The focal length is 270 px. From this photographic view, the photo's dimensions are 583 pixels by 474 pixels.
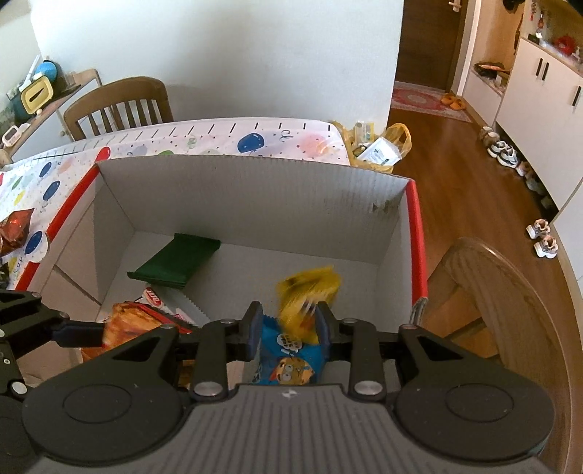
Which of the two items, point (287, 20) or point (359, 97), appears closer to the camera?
point (287, 20)

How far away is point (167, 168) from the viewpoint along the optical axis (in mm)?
204

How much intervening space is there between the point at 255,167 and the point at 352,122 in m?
1.038

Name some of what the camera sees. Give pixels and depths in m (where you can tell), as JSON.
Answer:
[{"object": "table", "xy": [212, 135], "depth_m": 0.393}, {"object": "white-and-red packet", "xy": [156, 297], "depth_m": 0.197}, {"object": "blue cookie packet", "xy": [288, 361], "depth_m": 0.166}, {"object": "brown foil snack", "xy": [14, 229]}]

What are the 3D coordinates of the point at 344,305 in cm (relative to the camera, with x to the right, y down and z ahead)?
(4.8, 5.3, 22.7)

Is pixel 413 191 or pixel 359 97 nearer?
pixel 413 191

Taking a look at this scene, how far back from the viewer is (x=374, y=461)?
0.034 meters

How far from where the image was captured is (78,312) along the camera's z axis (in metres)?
0.198

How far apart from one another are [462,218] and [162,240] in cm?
142.0

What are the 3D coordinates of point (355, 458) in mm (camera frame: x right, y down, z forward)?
(12, 37, 35)

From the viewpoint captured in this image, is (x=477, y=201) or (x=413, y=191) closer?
(x=413, y=191)

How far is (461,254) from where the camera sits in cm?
25.3

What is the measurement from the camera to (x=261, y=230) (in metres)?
0.243

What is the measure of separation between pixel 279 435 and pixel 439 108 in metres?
2.607

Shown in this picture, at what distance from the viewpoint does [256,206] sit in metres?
0.219

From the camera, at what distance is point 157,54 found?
81.4 centimetres

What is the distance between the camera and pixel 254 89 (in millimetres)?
971

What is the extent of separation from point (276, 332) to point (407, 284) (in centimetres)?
9.7
